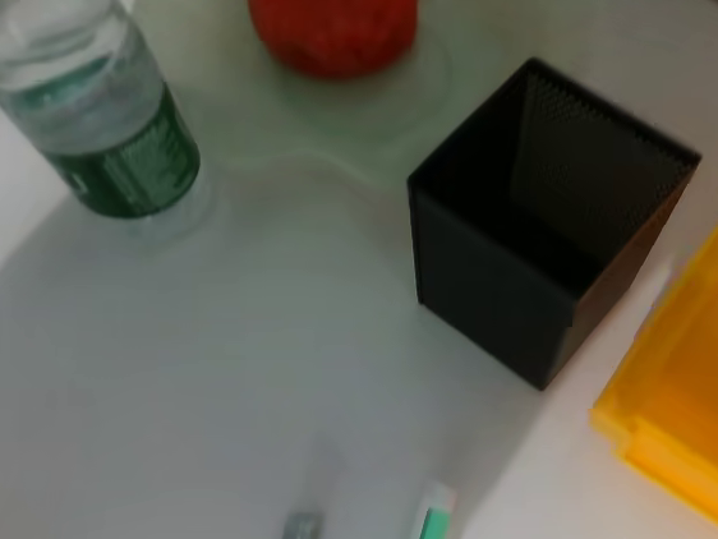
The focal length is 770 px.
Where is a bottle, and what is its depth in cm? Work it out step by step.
Position in the image: (83, 88)
Edges: (33, 144), (164, 81)
Size in the image = √((164 - 33)² + (144 - 81)²) = 145 px
Real size ≈ 5.5 cm
Depth = focal length × real size / size in the image = 770 × 5.5 / 145 = 29.2 cm
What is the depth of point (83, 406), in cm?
33.8
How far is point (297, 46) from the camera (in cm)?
37.4
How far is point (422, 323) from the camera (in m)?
0.35
